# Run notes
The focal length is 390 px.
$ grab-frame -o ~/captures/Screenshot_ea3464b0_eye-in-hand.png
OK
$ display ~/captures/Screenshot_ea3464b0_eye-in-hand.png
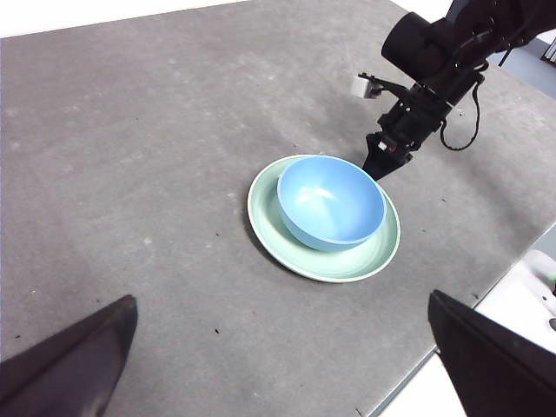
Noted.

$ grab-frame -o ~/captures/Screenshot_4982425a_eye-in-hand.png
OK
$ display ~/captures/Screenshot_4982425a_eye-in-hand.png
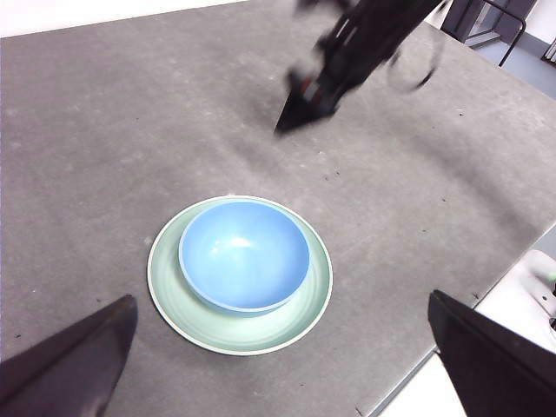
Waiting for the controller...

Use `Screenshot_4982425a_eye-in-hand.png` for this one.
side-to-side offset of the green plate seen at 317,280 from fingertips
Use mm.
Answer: Right 37mm.
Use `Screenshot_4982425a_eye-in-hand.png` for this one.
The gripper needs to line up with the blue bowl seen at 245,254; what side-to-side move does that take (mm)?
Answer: Left 47mm.
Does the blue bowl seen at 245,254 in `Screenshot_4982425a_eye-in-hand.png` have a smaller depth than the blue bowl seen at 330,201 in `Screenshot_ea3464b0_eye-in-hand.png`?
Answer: Yes.
